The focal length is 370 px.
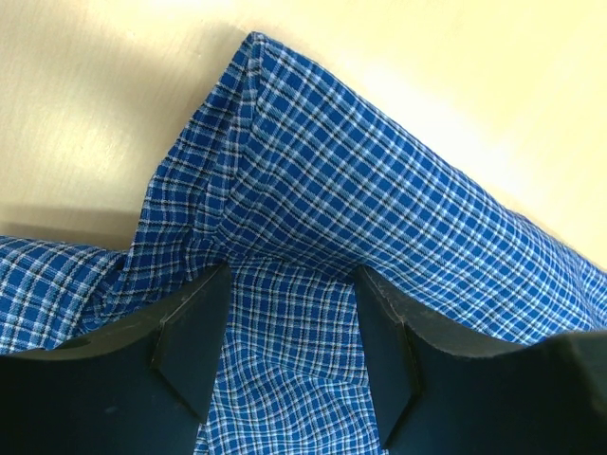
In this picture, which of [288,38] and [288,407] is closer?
[288,38]

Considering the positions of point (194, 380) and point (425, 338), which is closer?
point (425, 338)

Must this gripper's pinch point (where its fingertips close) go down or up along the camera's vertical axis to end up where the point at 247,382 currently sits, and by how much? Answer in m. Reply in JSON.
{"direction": "down", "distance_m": 0.048}

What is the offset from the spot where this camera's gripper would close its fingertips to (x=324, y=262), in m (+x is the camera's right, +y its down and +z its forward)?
(0.013, -0.004, 0.001)

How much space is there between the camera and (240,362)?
0.156 m

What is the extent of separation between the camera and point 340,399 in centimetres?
16.9

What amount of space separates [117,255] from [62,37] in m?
0.068

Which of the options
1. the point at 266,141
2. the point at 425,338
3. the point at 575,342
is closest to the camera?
the point at 575,342

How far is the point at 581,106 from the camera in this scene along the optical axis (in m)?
0.159

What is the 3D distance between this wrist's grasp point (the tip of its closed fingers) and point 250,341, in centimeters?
3.5

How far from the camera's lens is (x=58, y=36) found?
0.356ft

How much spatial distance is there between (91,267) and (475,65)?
15.4cm

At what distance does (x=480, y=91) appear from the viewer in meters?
0.145

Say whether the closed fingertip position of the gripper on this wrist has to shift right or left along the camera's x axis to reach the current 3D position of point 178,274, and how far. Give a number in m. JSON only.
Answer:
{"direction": "left", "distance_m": 0.042}

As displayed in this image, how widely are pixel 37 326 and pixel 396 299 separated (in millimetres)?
109

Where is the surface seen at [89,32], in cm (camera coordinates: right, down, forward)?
(-6.5, -6.0, 11.0)

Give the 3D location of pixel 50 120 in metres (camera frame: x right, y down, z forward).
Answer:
(-0.081, -0.036, 0.117)

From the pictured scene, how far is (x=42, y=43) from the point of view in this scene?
4.27 inches

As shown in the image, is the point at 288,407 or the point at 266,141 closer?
the point at 266,141

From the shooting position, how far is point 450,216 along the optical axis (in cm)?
14.5

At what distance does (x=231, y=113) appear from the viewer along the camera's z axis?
12.4cm

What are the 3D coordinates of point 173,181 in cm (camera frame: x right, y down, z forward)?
(-4.6, -1.8, 12.9)

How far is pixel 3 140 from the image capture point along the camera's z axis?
11.6 cm

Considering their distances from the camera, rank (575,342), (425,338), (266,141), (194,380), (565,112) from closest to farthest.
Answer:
1. (575,342)
2. (425,338)
3. (194,380)
4. (266,141)
5. (565,112)

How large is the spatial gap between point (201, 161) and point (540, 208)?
0.156 m
